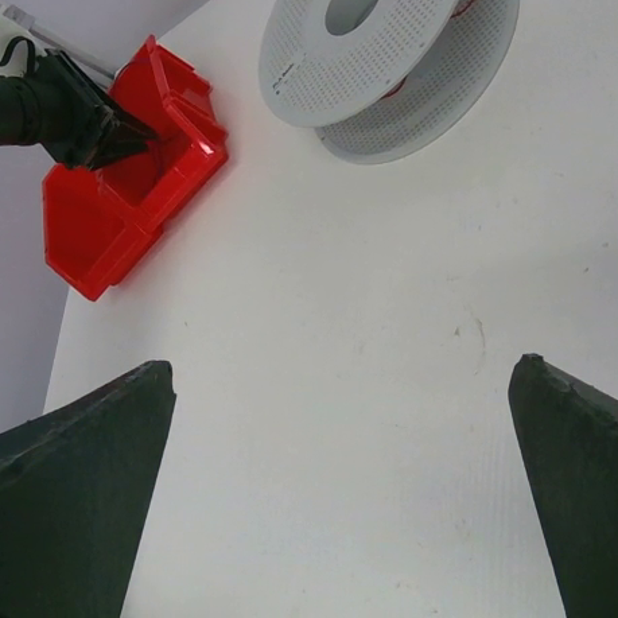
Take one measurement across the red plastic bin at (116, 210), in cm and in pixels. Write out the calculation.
Physical size: about 27.4 cm
Edge pixels: (49, 265), (203, 79)
Size in pixels = sqrt((203 - 49)^2 + (265 - 79)^2) = 241 px
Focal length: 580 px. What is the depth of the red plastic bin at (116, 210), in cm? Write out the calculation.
Distance from the camera = focal length * physical size / size in pixels = 580 * 27.4 / 241 = 65.9 cm
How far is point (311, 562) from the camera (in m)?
0.395
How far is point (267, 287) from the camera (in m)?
0.503
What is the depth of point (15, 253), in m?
0.801
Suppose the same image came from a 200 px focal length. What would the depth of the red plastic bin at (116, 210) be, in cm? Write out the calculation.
Distance from the camera = focal length * physical size / size in pixels = 200 * 27.4 / 241 = 22.7 cm
